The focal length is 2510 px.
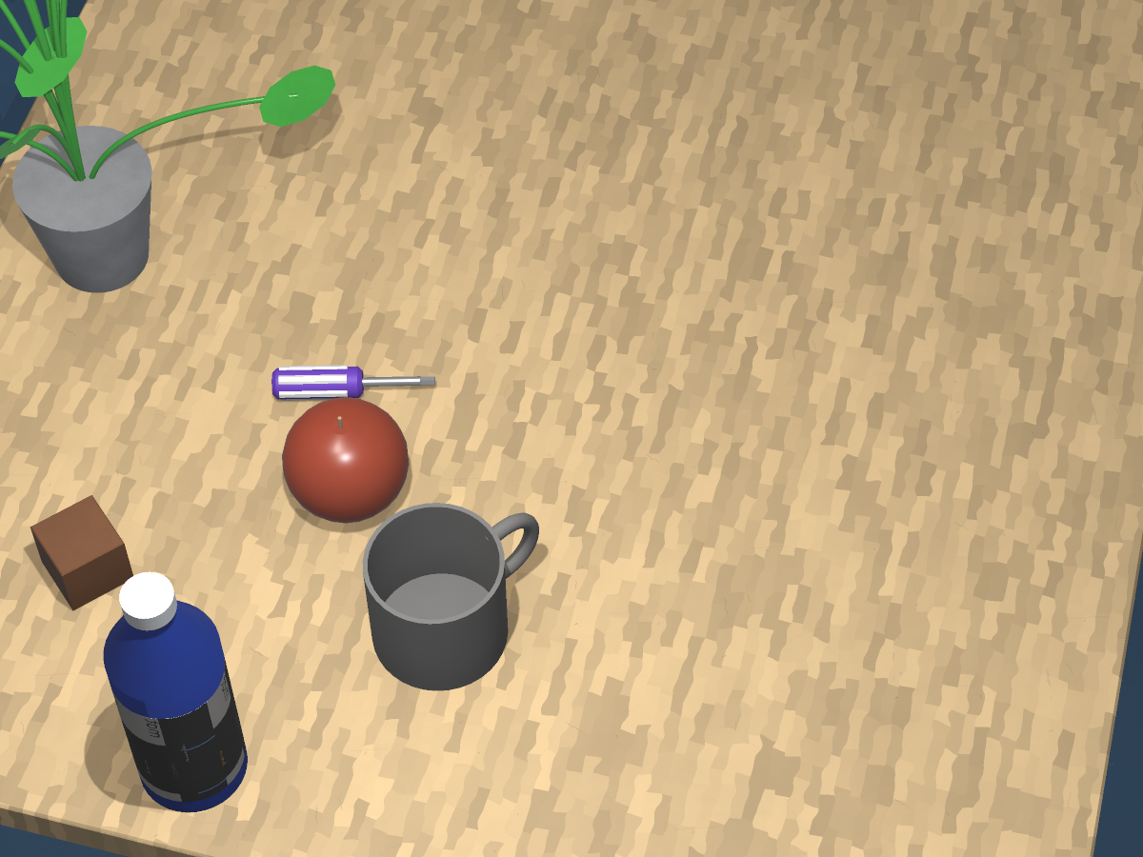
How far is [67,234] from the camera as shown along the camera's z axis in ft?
5.538

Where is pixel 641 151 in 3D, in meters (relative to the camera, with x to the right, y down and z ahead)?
(0.051, -0.202, 1.833)

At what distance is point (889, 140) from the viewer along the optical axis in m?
1.839

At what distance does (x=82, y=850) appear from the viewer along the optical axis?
221.1 cm

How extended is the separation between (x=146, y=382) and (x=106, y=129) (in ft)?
0.584

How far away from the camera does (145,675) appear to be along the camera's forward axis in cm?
140.9

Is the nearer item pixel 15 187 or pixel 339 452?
pixel 339 452

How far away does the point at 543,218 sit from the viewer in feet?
5.899

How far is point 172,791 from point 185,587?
0.162m

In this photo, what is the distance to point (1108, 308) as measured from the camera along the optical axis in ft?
5.742

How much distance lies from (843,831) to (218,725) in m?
0.382

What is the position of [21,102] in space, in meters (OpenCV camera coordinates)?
(-0.593, -0.352, 2.712)

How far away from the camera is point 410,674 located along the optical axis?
1.570 metres

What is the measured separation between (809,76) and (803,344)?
0.249 m

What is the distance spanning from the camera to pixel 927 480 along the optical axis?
5.476ft

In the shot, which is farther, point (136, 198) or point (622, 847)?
point (136, 198)

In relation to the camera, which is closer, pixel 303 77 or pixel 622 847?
pixel 622 847
